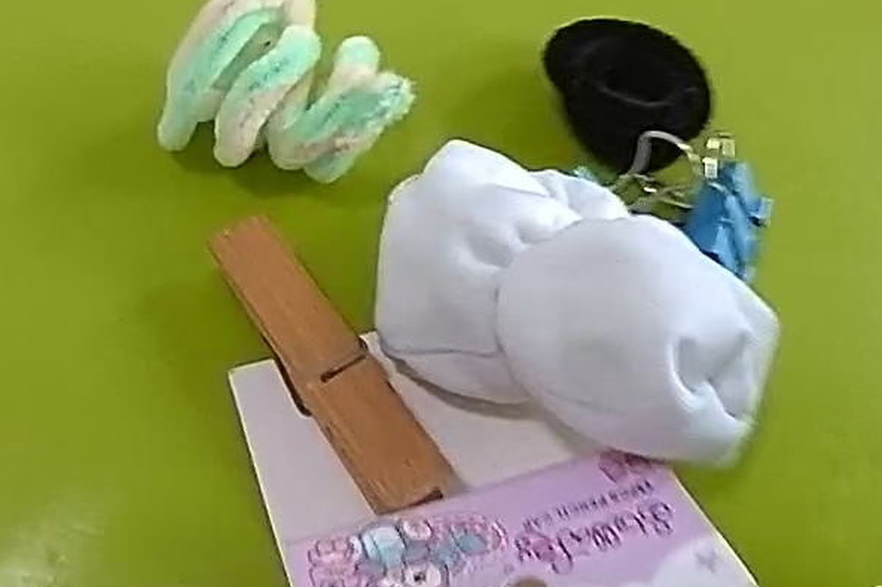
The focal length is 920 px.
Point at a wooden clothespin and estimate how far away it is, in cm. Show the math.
Location: (329, 367)
Edge pixels: (290, 394), (364, 341)
Apparent size = sqrt((364 - 290)^2 + (394 - 341)^2) = 91 px
Physical size: about 1.5 cm
Distance from the camera = focal length * physical size / apparent size = 920 * 1.5 / 91 = 15.2 cm
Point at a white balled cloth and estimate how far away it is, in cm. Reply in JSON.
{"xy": [582, 300], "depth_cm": 13.3}
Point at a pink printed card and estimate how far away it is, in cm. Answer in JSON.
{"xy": [522, 555], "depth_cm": 13.4}
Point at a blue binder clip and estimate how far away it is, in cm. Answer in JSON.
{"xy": [723, 219], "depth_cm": 18.1}
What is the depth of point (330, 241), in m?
0.18
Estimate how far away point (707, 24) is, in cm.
21.6
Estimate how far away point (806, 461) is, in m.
0.17
